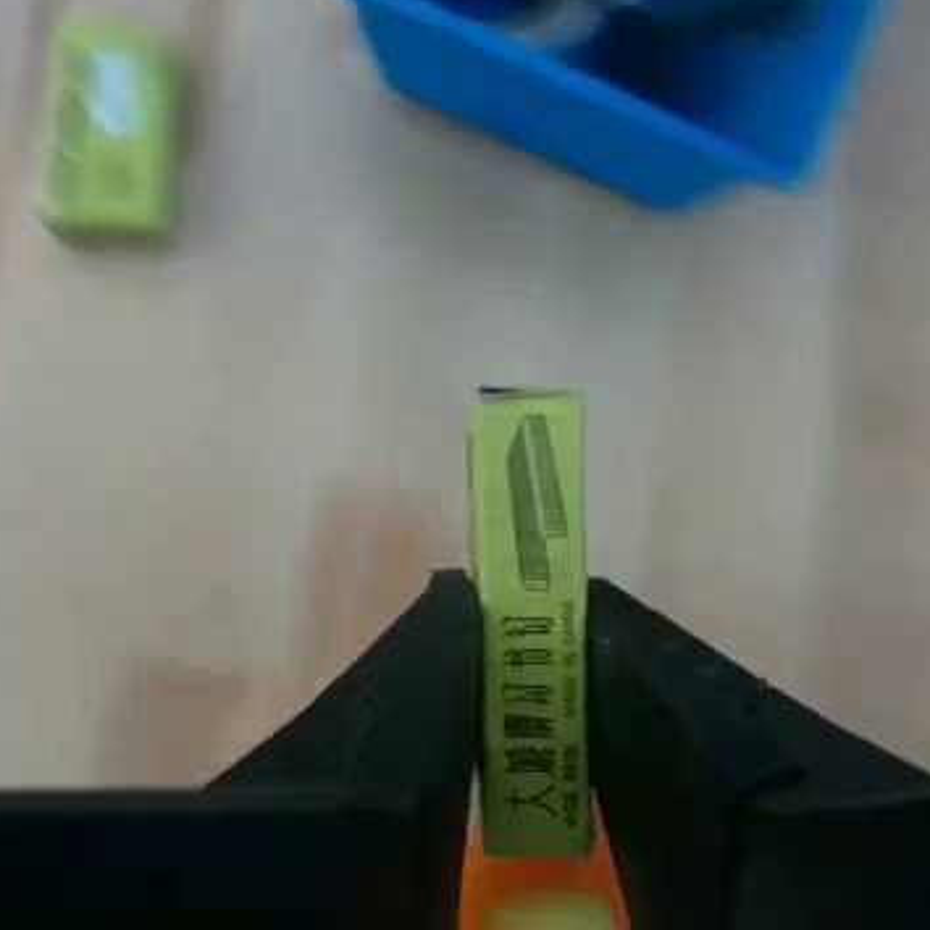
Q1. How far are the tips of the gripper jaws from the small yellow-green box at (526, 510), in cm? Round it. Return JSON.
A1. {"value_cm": 2}

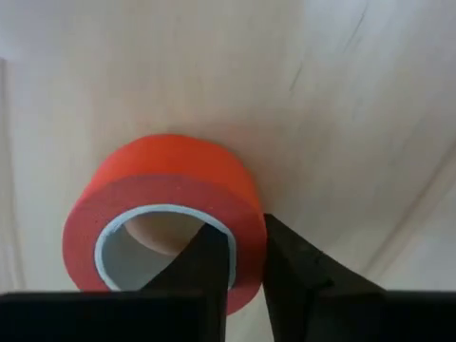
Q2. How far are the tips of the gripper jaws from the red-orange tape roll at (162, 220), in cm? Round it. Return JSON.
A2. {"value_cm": 3}

